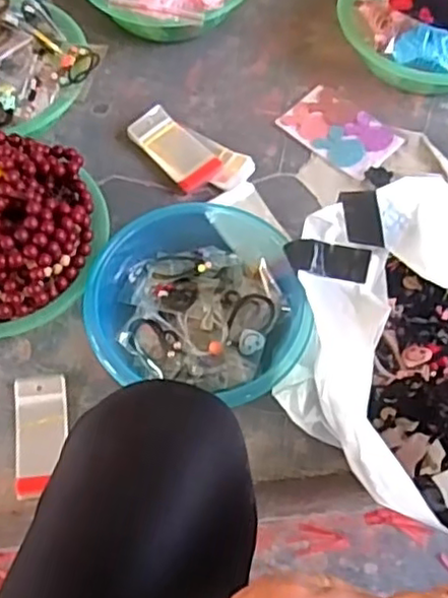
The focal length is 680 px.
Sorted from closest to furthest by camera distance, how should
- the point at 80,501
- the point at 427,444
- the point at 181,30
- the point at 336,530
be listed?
the point at 80,501
the point at 427,444
the point at 336,530
the point at 181,30

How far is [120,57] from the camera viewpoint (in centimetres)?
94.7

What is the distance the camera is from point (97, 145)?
0.866 meters

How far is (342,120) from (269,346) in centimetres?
34.7

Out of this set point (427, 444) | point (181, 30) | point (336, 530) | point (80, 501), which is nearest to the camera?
point (80, 501)

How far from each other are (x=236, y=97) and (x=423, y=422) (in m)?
0.497

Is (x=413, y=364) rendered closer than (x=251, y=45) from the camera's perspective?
Yes

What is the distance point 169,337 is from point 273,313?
0.384 feet

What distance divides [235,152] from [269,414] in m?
0.334

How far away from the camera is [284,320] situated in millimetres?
720

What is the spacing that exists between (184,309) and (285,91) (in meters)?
0.373

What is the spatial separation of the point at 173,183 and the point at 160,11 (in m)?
0.231

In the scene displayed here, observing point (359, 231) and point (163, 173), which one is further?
point (163, 173)

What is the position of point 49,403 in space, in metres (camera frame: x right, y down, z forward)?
(-0.181, 0.109, 0.695)

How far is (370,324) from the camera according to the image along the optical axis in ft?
2.019

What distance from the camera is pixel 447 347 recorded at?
2.108 ft

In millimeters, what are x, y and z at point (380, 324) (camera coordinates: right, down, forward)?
(142, 24, 623)

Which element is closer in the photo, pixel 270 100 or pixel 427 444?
pixel 427 444

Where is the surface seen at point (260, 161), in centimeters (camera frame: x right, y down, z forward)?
(4.5, -17.0, 86.0)

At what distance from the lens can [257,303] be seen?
2.392ft

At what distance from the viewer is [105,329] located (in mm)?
690

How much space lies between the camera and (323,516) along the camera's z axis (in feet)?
2.752

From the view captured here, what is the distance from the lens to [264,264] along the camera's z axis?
754 millimetres
